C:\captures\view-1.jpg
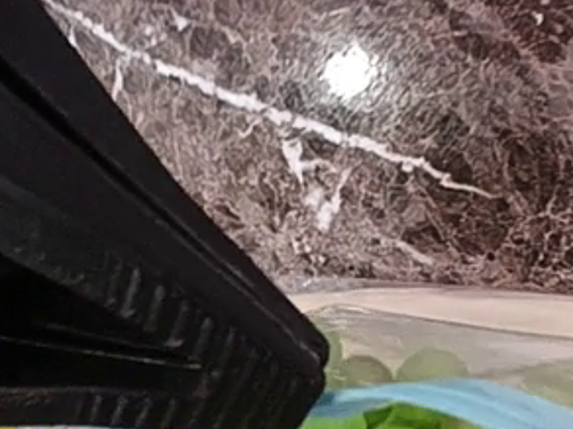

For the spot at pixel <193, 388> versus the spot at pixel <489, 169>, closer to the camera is the spot at pixel <193, 388>.
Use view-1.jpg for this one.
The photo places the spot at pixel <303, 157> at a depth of 29.2 centimeters.
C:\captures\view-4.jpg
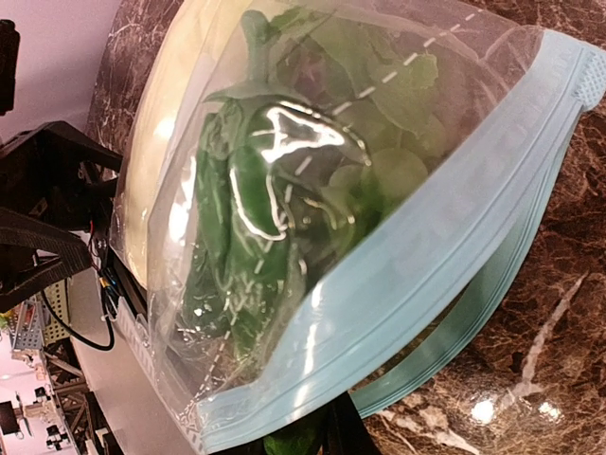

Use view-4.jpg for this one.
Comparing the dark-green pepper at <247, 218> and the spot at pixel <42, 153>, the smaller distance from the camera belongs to the dark-green pepper at <247, 218>.
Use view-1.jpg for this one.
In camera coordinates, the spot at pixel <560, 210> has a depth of 25.0 centimeters.
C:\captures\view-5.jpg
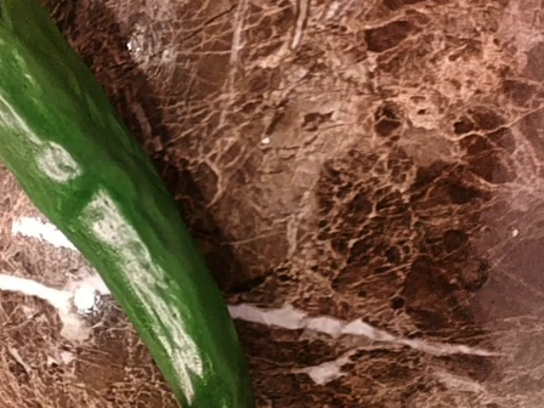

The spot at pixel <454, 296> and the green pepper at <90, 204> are 8.7 centimeters apart.
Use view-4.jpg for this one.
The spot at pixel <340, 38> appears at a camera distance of 12.5 centimeters.
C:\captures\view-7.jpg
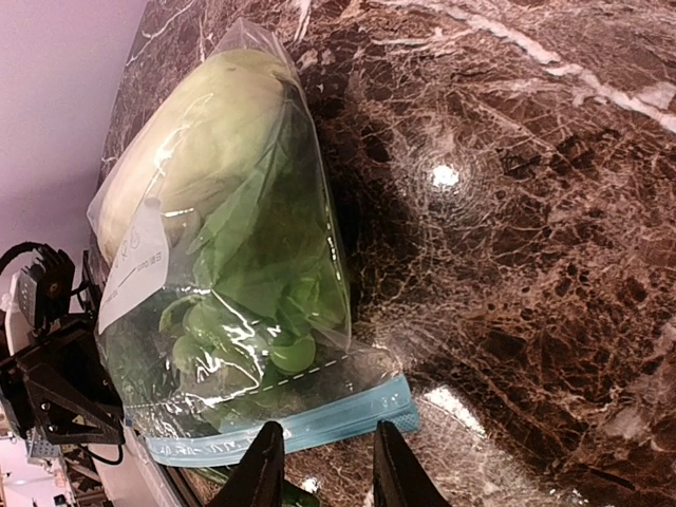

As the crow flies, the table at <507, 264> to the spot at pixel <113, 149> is 53.2 centimeters.
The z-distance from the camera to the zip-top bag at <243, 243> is 11.3 centimeters.
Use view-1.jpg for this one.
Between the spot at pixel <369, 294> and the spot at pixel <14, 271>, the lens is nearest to the spot at pixel <14, 271>.
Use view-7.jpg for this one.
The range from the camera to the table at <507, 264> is 10.3 centimeters.
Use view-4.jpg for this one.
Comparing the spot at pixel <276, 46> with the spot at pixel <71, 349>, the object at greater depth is the spot at pixel <71, 349>.
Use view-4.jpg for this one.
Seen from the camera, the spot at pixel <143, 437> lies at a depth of 36.0 centimeters.
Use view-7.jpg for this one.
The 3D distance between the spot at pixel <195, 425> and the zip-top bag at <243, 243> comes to 6.7 centimeters.
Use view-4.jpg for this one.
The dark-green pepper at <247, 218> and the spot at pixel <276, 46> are 8.8 centimeters apart.
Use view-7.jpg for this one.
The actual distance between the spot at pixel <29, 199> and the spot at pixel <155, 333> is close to 59.1 centimeters.
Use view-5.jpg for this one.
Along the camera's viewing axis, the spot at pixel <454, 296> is 9.6 centimeters out.
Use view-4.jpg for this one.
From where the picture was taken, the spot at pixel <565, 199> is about 8.2 centimeters away.
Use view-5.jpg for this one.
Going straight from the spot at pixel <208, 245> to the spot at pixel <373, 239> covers 4.0 centimeters.
